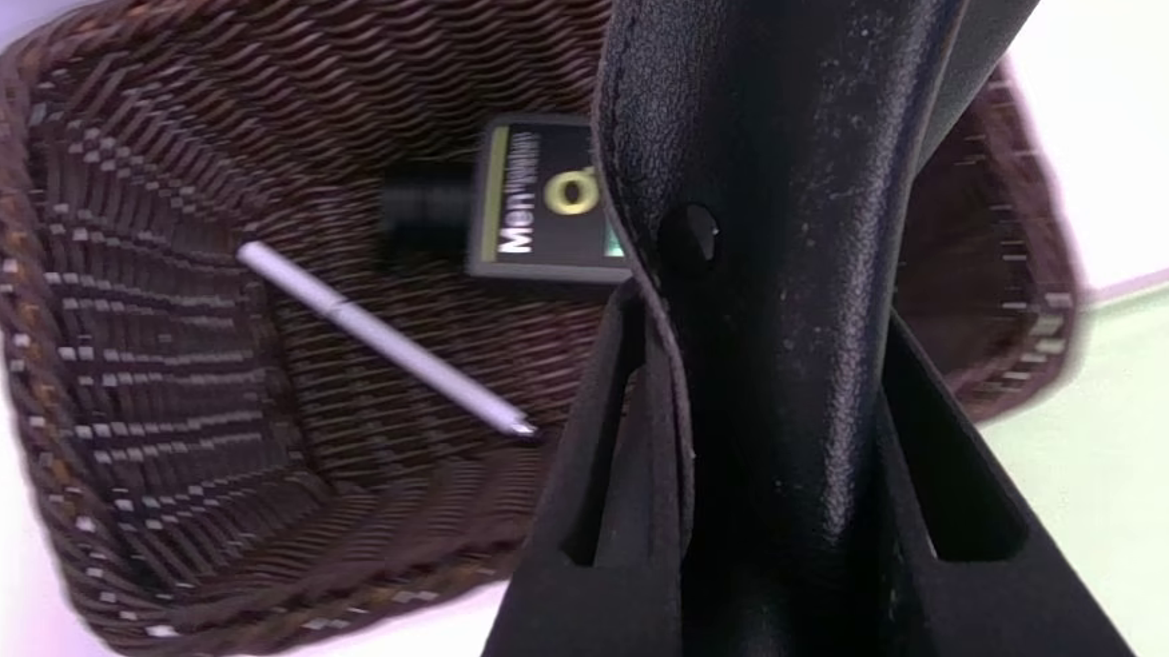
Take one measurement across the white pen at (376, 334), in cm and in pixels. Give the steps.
Physical size ≈ 13.9 cm
Edge pixels: (240, 246), (535, 437)
Apparent size = √((535 − 240)² + (437 − 246)²) = 351 px
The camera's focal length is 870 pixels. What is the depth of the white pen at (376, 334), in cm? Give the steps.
Depth = focal length × physical size ÷ apparent size = 870 × 13.9 ÷ 351 = 34.5 cm
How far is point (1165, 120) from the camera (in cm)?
35.9
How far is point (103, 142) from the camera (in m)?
0.282
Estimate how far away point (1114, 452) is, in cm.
32.7
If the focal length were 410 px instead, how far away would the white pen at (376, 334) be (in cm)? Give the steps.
Depth = focal length × physical size ÷ apparent size = 410 × 13.9 ÷ 351 = 16.2 cm
